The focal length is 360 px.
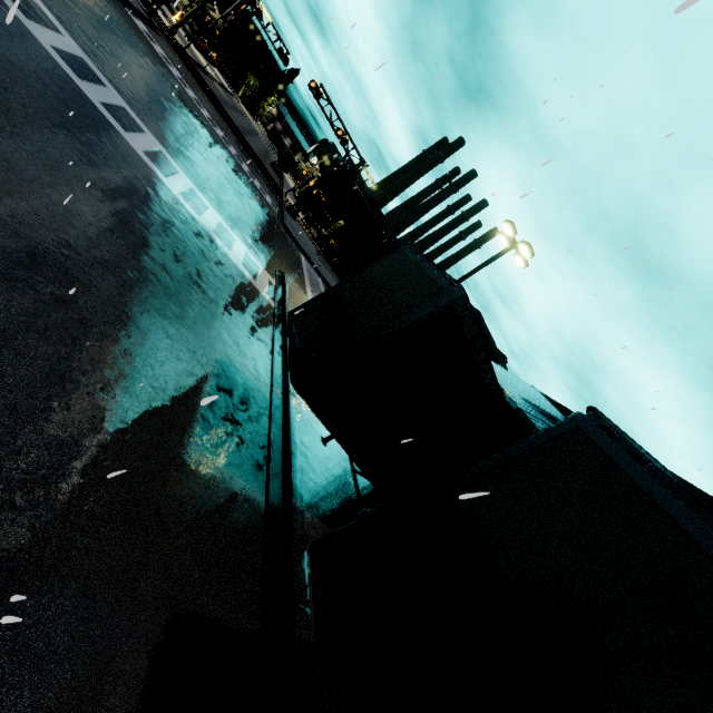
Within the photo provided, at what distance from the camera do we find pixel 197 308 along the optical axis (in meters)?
8.08

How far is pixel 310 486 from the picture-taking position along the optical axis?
7371 millimetres

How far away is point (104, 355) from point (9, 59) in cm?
715

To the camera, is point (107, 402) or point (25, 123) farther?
point (25, 123)

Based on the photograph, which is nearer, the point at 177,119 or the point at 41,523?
the point at 41,523

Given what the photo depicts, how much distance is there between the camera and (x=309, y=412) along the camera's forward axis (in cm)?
965

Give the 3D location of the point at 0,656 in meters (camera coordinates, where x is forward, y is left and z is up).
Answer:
(2.54, 2.54, -2.14)

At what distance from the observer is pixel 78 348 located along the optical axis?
4.62 metres

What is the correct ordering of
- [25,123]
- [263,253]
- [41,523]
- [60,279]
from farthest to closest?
1. [263,253]
2. [25,123]
3. [60,279]
4. [41,523]

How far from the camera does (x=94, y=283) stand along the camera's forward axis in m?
5.56

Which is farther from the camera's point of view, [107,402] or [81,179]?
[81,179]

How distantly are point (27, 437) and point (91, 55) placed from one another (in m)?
14.3

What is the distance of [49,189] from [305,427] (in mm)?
6632

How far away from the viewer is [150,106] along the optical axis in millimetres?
14242

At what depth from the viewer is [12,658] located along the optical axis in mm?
2584

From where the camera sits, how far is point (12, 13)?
2566 millimetres

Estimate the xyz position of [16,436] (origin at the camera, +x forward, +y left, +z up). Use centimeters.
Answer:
(342, 326, -76)

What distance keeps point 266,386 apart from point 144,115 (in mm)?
11485

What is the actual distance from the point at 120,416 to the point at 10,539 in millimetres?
1815

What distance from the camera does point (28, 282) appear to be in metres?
4.52

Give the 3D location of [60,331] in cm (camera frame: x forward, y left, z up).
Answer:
(453, 376, 32)

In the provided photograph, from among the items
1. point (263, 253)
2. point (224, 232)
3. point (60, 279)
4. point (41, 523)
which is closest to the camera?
point (41, 523)

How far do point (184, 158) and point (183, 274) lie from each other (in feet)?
28.7
